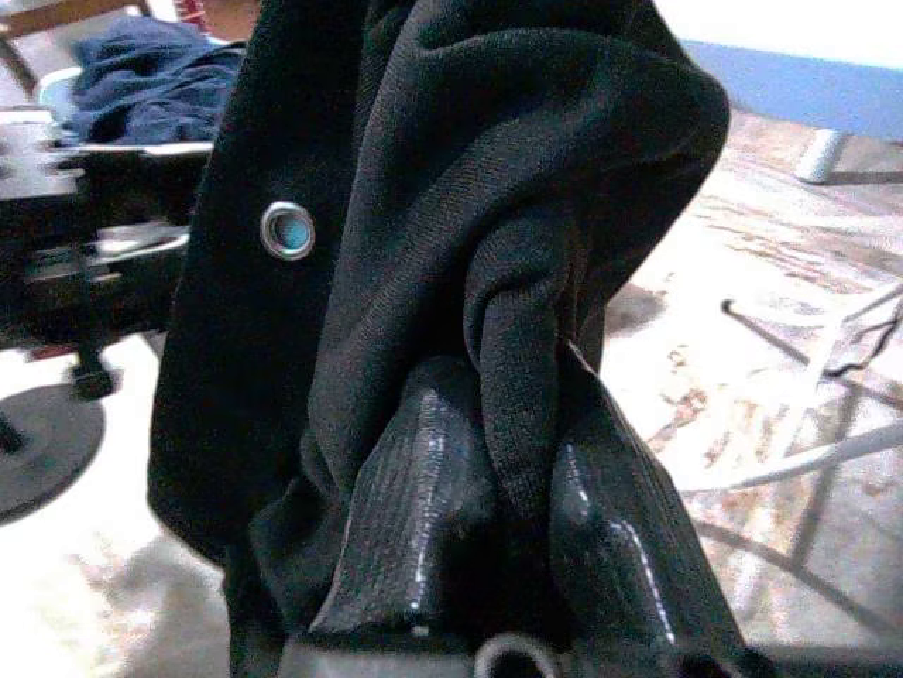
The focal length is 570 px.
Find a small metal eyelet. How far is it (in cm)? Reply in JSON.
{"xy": [288, 228], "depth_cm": 11.7}
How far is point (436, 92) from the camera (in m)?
0.077
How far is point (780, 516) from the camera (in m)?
0.852
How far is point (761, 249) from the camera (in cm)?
130.3
